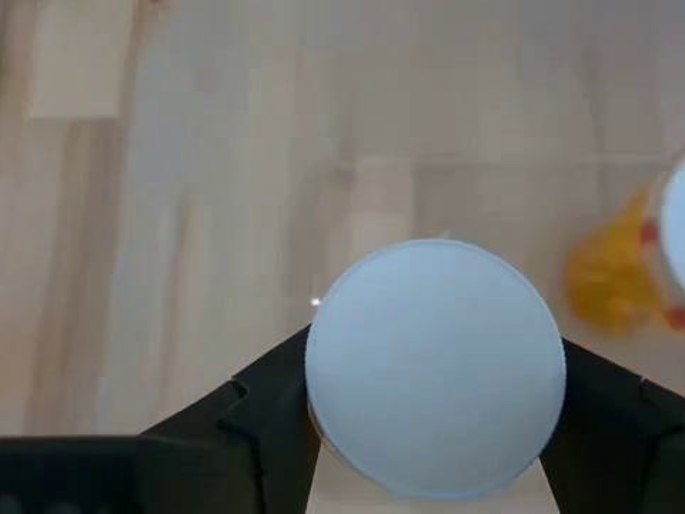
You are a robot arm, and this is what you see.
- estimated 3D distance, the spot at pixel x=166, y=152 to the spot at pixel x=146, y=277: 5.0 cm
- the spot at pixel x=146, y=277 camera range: 17.9 cm
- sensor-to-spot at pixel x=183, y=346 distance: 17.1 cm
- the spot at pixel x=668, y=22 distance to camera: 16.3 cm
